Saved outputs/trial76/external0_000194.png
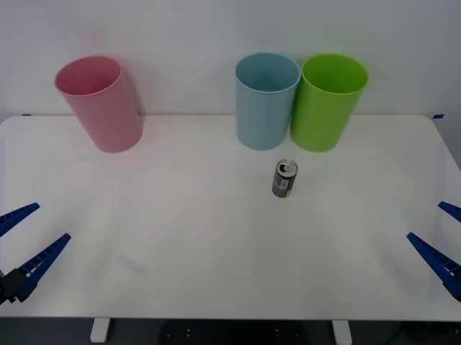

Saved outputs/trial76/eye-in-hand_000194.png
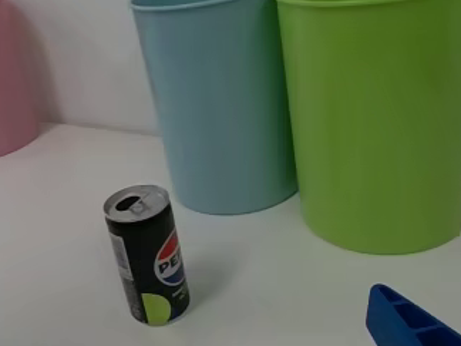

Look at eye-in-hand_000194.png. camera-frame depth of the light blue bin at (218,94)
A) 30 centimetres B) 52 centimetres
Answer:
B
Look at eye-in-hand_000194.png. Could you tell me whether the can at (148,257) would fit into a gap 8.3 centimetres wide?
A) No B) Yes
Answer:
B
